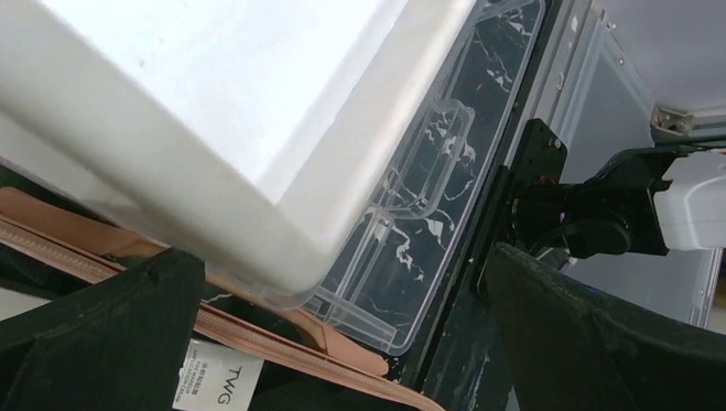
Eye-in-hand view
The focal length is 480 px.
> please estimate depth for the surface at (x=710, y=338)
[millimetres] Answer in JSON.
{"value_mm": 76}
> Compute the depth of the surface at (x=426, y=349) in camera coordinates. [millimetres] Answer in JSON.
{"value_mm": 421}
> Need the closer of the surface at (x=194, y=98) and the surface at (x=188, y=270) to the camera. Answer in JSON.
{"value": "surface at (x=188, y=270)"}
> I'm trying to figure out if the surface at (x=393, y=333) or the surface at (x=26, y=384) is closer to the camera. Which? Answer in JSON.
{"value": "surface at (x=26, y=384)"}
